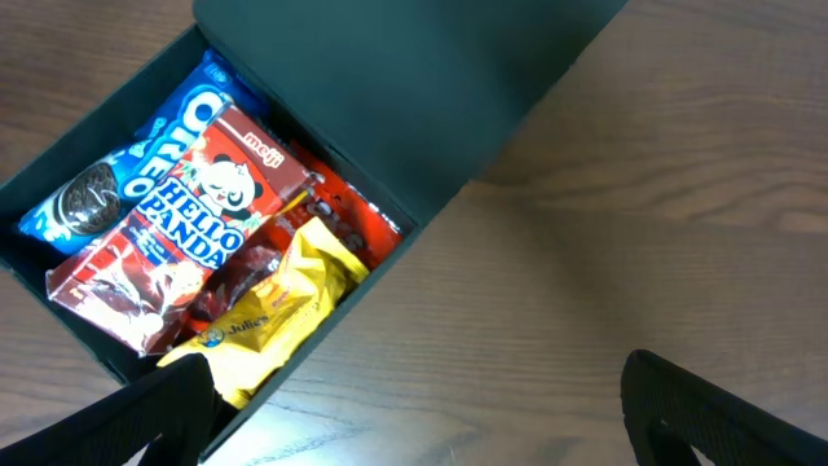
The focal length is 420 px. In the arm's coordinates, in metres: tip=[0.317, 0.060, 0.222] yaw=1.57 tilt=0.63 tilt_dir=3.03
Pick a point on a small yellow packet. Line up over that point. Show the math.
Small yellow packet: pixel (249, 343)
Spot straight below the gripper: (387, 335)
Gap right in the picture ≈ -0.078 m
Gap up in the picture ≈ -0.001 m
Picture right, in the arm's axes = (cos(yaw), sin(yaw)) = (cos(1.57), sin(1.57)) = (0.001, 1.000)
Picture up, in the arm's axes = (-sin(yaw), cos(yaw)) = (-1.000, 0.001)
Move = gap right × picture right + gap up × picture up = -0.078 × (0.001, 1.000) + (-0.001) × (-1.000, 0.001) = (0.001, -0.078) m
Target = tip + move = (0.317, 0.060) + (0.001, -0.078) = (0.318, -0.018) m
Distance to move = √(0.001² + (-0.078)²) = 0.078 m
Lined up before moving (within 0.02 m)? 0.078 ≥ 0.02, so no
